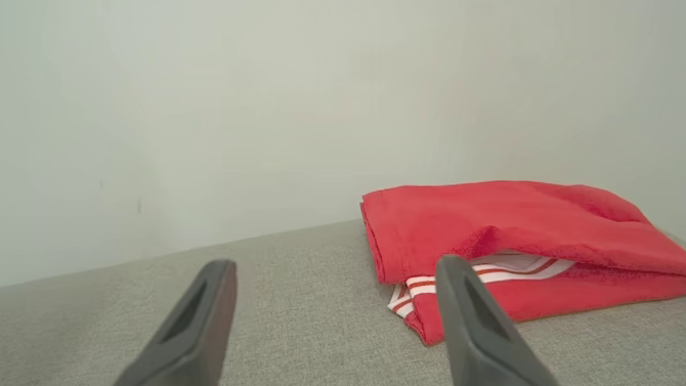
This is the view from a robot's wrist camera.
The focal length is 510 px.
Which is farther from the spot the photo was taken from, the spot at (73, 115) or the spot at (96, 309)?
the spot at (73, 115)
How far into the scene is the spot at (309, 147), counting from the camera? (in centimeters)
61.7 cm
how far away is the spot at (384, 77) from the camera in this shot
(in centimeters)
60.5 cm
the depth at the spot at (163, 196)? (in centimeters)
61.1 cm
